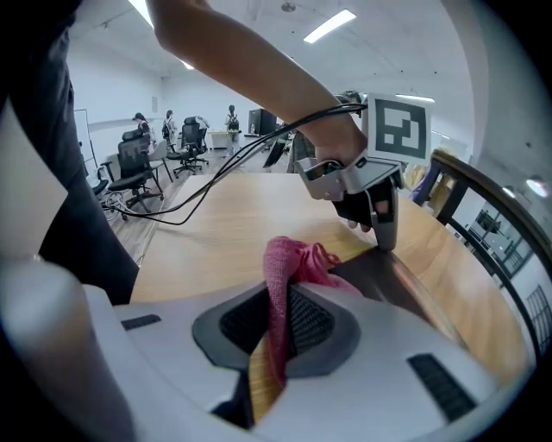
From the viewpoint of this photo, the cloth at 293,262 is 10.2 cm away.
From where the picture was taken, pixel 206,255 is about 13.0 cm away.
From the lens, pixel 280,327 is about 8.1 cm away.
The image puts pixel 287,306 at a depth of 8.8 cm.
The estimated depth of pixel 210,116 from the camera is 299.1 cm.
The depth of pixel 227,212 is 19.5 cm.
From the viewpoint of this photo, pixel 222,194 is 23.8 cm away.
